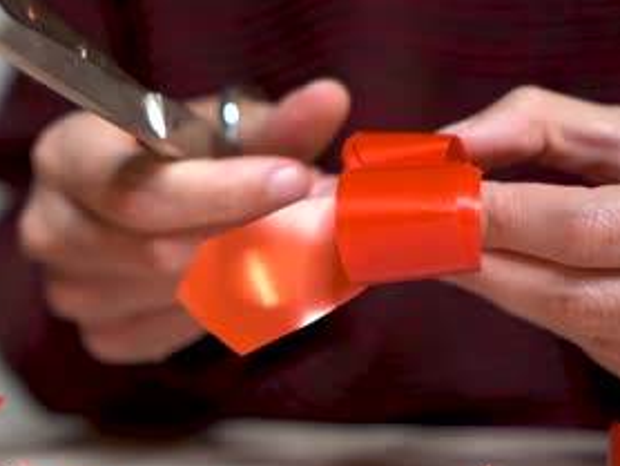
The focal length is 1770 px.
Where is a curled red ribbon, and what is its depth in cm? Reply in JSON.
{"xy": [342, 239], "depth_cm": 48.7}
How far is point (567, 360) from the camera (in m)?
0.650
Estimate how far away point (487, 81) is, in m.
0.660
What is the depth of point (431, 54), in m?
0.667
